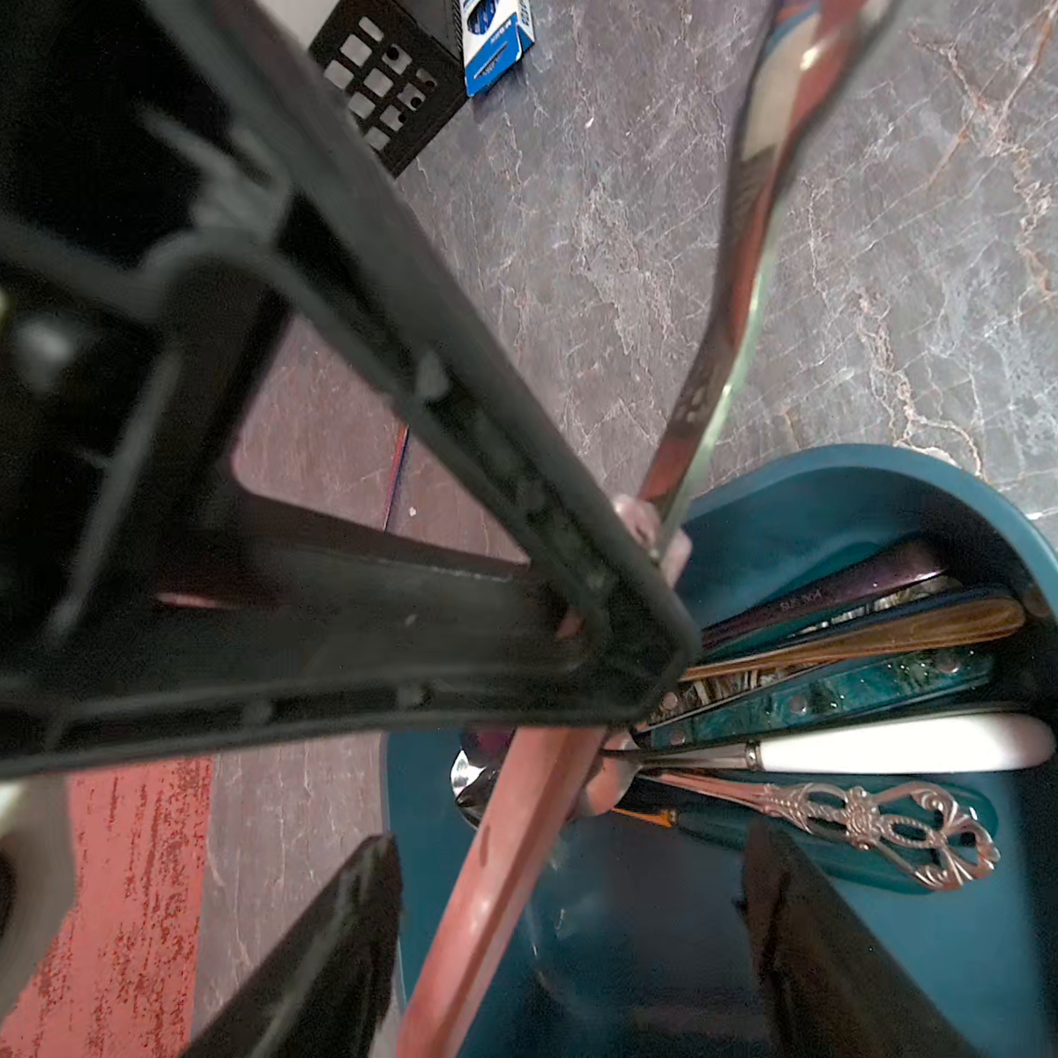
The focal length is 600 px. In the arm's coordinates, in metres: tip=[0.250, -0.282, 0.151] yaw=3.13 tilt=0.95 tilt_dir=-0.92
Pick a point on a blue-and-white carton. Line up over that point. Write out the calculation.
Blue-and-white carton: at (500, 40)
Where the gripper would land: (575, 862)
Gap right in the picture ≈ -0.155 m
Gap up in the picture ≈ 0.379 m
Picture right, in the arm's axes = (cos(yaw), sin(yaw)) = (cos(3.13), sin(3.13)) = (-1.000, 0.012)
Picture up, in the arm's axes = (-sin(yaw), cos(yaw)) = (-0.012, -1.000)
Move = gap right × picture right + gap up × picture up = -0.155 × (-1.000, 0.012) + 0.379 × (-0.012, -1.000) = (0.150, -0.381) m
Goal = tip + move = (0.250, -0.282) + (0.150, -0.381) = (0.400, -0.663) m
Length of the move = √(0.150² + (-0.381)²) = 0.409 m
Lined up before the move (within 0.02 m)? 0.409 ≥ 0.02, so no
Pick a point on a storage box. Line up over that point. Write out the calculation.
Storage box: at (815, 512)
Where the gripper would land: (575, 862)
Gap right in the picture ≈ 0.009 m
Gap up in the picture ≈ 0.072 m
Picture right, in the arm's axes = (cos(yaw), sin(yaw)) = (cos(3.13), sin(3.13)) = (-1.000, 0.012)
Picture up, in the arm's axes = (-sin(yaw), cos(yaw)) = (-0.012, -1.000)
Move = gap right × picture right + gap up × picture up = 0.009 × (-1.000, 0.012) + 0.072 × (-0.012, -1.000) = (-0.010, -0.072) m
Goal = tip + move = (0.250, -0.282) + (-0.010, -0.072) = (0.240, -0.354) m
Length of the move = √((-0.010)² + (-0.072)²) = 0.073 m
Lined up before the move (within 0.02 m)? 0.073 ≥ 0.02, so no
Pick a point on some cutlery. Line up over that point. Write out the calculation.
Cutlery: at (899, 743)
Where the gripper would land: (575, 862)
Gap right in the picture ≈ 0.021 m
Gap up in the picture ≈ 0.008 m
Picture right, in the arm's axes = (cos(yaw), sin(yaw)) = (cos(3.13), sin(3.13)) = (-1.000, 0.012)
Picture up, in the arm's axes = (-sin(yaw), cos(yaw)) = (-0.012, -1.000)
Move = gap right × picture right + gap up × picture up = 0.021 × (-1.000, 0.012) + 0.008 × (-0.012, -1.000) = (-0.021, -0.008) m
Goal = tip + move = (0.250, -0.282) + (-0.021, -0.008) = (0.229, -0.290) m
Length of the move = √((-0.021)² + (-0.008)²) = 0.022 m
Lined up before the move (within 0.02 m)? 0.022 ≥ 0.02, so no
